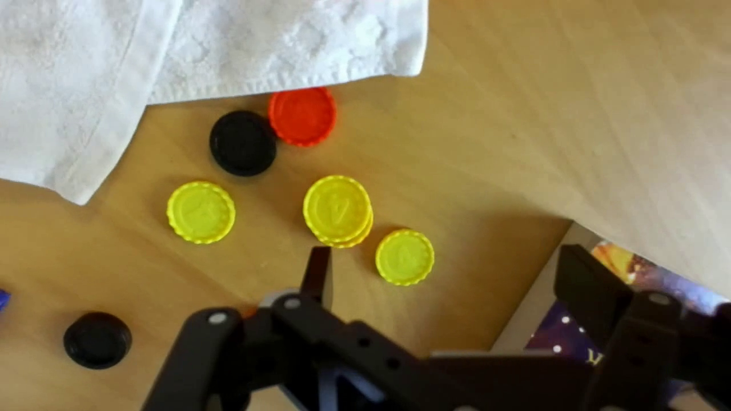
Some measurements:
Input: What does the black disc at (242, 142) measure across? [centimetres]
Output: 3.1
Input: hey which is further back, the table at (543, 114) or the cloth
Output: table
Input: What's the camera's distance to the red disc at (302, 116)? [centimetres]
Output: 19.9
